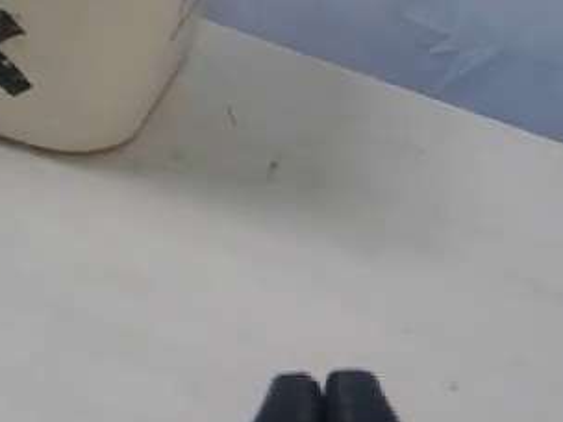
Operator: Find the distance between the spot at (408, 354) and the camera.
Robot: 17 inches
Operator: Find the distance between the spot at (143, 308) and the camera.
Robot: 16 inches
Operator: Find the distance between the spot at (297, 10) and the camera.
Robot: 32 inches
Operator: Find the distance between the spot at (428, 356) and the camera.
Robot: 17 inches
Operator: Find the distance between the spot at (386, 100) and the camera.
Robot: 26 inches
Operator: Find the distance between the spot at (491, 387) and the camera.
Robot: 17 inches
